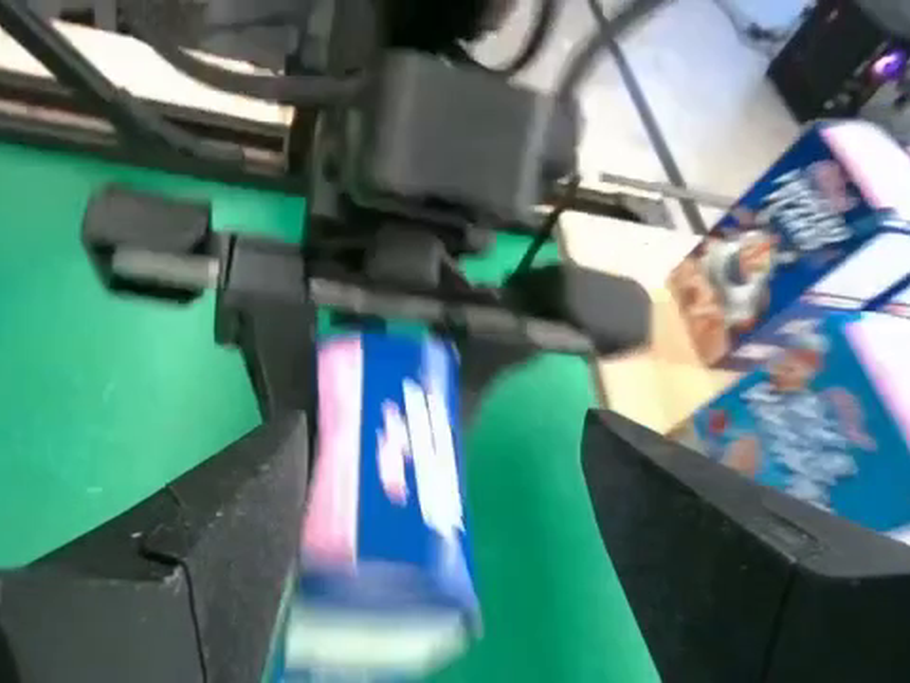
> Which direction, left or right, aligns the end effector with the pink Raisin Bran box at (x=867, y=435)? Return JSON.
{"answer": "right"}
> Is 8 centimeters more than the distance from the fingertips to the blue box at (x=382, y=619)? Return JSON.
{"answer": true}
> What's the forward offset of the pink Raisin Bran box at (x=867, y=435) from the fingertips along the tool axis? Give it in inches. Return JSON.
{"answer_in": 2.9}
